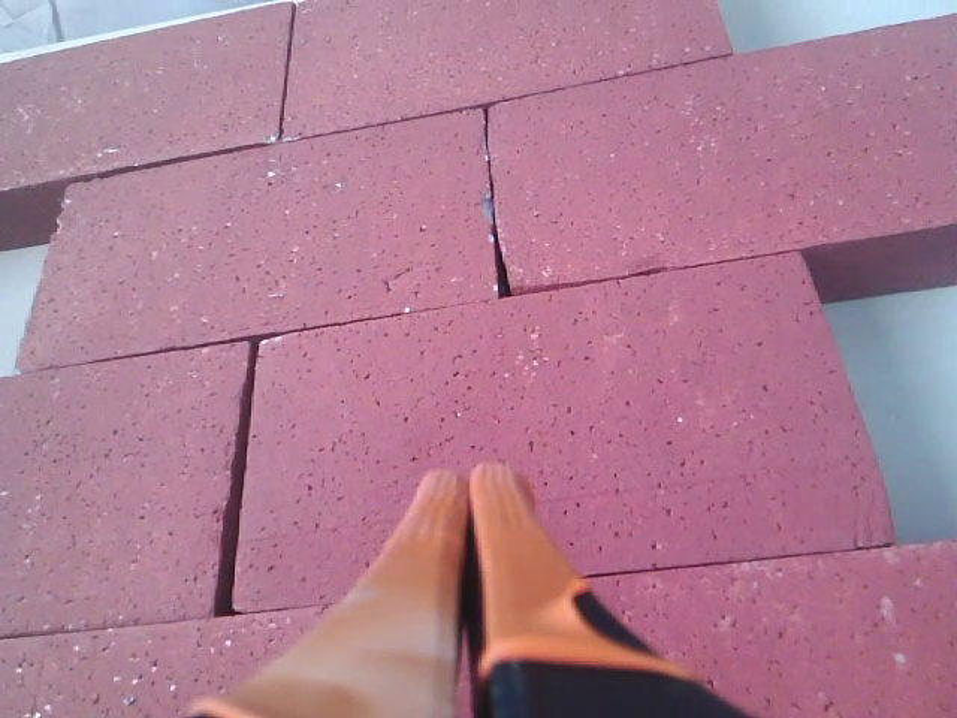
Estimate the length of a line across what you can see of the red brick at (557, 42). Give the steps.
Real size ~ 24.5 cm
Opposite edges: (290, 70), (723, 25)
Apparent size = sqrt((723 - 290)**2 + (70 - 25)**2) = 435 px
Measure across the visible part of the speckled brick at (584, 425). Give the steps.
Real size ~ 23.9 cm
Opposite edges: (249, 460), (851, 398)
Apparent size = sqrt((851 - 249)**2 + (460 - 398)**2) = 605 px
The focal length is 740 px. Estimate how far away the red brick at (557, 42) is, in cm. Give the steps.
Distance = focal length * real size / apparent size = 740 * 24.5 / 435 = 41.7 cm
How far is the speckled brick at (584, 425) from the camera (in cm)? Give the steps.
Distance = focal length * real size / apparent size = 740 * 23.9 / 605 = 29.2 cm
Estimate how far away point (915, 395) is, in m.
0.319
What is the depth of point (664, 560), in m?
0.258
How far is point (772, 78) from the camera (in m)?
0.358
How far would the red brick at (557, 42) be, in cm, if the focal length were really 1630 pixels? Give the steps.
Distance = focal length * real size / apparent size = 1630 * 24.5 / 435 = 91.8 cm
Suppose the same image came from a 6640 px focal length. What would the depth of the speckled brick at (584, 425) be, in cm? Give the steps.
Distance = focal length * real size / apparent size = 6640 * 23.9 / 605 = 262.3 cm
